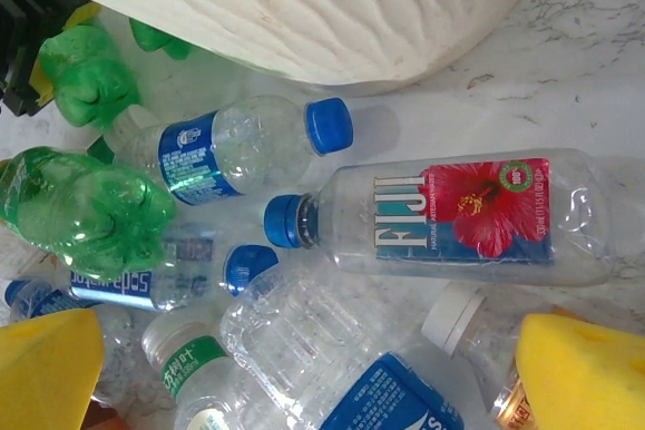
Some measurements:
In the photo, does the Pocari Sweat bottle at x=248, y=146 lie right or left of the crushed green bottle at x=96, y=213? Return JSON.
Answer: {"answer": "right"}
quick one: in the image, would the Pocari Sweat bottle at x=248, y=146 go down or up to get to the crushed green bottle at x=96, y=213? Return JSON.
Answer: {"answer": "down"}
